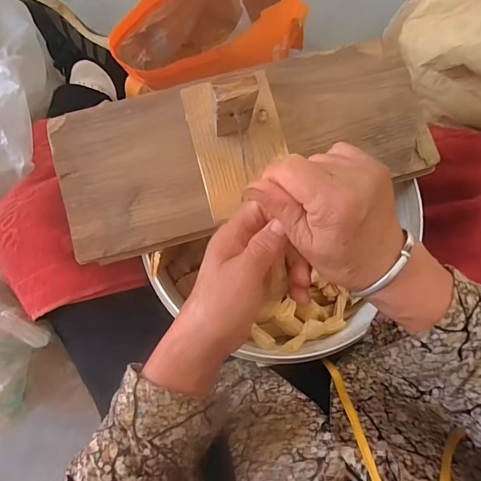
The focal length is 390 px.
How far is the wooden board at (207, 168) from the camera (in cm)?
40.4
